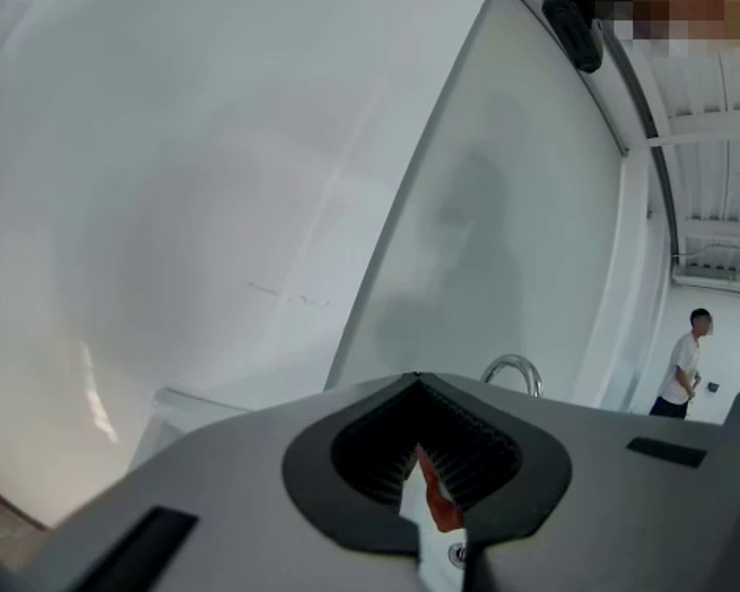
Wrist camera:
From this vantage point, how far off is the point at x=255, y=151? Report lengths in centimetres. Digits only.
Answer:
27.8
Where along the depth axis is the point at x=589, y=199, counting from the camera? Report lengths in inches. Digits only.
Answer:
32.0
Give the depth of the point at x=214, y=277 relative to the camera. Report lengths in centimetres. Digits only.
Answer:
29.8
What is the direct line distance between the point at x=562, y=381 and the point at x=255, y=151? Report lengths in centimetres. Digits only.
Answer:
154.0
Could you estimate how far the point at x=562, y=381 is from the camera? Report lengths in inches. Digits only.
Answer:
39.7
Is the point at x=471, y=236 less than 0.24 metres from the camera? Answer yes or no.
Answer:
No
